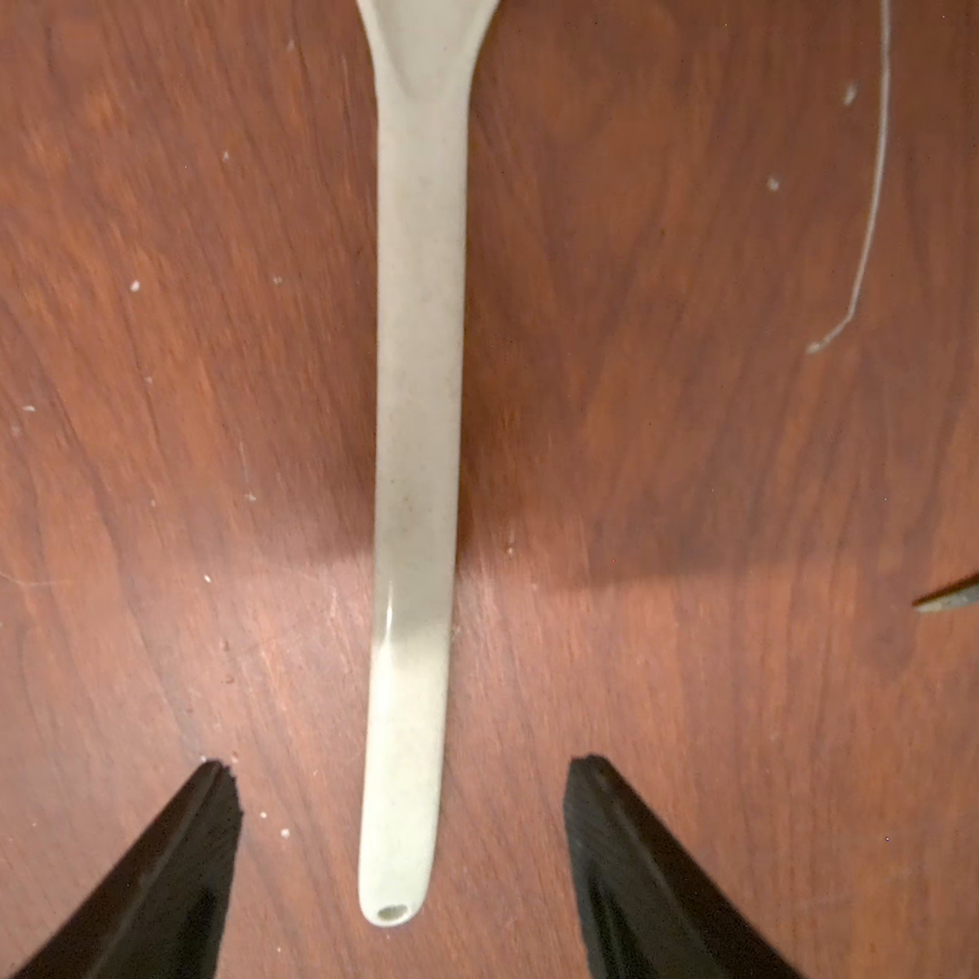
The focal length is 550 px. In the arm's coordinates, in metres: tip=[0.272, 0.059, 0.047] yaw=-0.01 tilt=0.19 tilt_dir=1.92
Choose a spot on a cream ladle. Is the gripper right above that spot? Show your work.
Cream ladle: at (425, 35)
Where the gripper would land: (421, 677)
Offset right in the image ~ 0.000 m
Offset up in the image ~ 0.116 m
Image right, in the arm's axes = (cos(yaw), sin(yaw)) = (cos(-0.01), sin(-0.01)) = (1.000, -0.010)
Image up, in the arm's axes = (-sin(yaw), cos(yaw)) = (0.010, 1.000)
Move = offset right * image right + offset up * image up = 0.000 * (1.000, -0.010) + 0.116 * (0.010, 1.000) = (0.001, 0.116) m
New position = tip + move = (0.272, 0.059) + (0.001, 0.116) = (0.273, 0.175) m
Length of the move = sqrt(0.001**2 + 0.116**2) = 0.116 m
Lined up (within 0.02 m)? 0.116 >= 0.02, so no
